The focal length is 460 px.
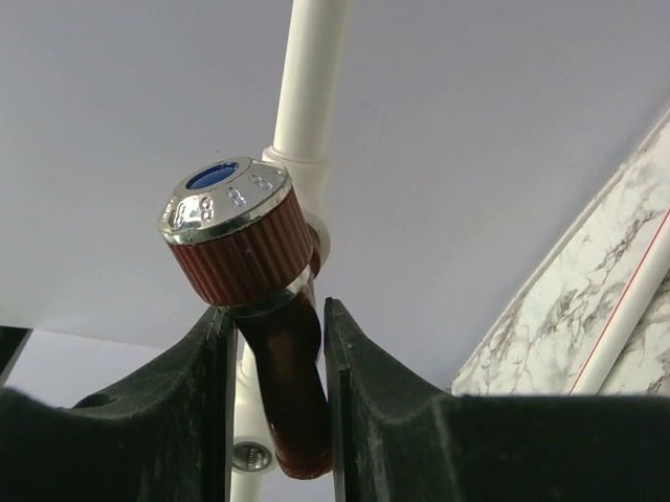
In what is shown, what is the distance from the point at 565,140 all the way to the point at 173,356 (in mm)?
570

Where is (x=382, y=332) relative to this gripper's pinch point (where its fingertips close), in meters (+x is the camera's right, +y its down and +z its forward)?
(0.106, 0.136, 0.731)

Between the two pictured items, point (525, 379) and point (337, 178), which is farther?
point (525, 379)

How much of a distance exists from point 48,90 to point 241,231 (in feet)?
1.803

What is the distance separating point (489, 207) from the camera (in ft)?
2.083

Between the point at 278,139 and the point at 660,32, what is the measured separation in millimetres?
447

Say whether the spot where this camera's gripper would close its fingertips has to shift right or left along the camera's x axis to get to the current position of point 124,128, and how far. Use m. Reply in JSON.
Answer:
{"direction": "left", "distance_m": 0.247}

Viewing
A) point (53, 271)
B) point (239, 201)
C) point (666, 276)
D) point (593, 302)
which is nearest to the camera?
point (239, 201)

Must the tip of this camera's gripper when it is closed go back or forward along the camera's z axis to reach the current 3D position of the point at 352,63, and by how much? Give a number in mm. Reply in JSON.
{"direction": "forward", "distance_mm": 344}

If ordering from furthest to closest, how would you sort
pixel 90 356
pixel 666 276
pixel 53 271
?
pixel 90 356 → pixel 53 271 → pixel 666 276

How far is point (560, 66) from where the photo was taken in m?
0.487

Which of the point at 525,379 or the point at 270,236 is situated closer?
the point at 270,236

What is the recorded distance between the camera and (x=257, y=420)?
26.4cm

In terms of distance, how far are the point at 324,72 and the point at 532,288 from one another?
62.6cm

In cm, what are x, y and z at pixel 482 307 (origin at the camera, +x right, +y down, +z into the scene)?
(25.1, 9.8, 80.2)

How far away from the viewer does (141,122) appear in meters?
0.541

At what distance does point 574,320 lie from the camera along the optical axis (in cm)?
60.7

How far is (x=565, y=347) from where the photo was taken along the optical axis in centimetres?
61.3

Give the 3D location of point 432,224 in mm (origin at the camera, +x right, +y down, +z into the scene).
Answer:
(138, -38, 662)

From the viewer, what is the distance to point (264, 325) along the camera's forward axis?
0.118 m

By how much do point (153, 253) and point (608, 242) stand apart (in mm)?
647

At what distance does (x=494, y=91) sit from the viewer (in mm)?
510

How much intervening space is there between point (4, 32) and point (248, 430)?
0.500 meters

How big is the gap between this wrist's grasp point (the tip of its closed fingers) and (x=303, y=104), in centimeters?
10.2

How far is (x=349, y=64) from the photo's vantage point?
494 mm

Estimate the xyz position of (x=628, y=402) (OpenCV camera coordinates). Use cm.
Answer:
(2.2, 1.1, 3.5)
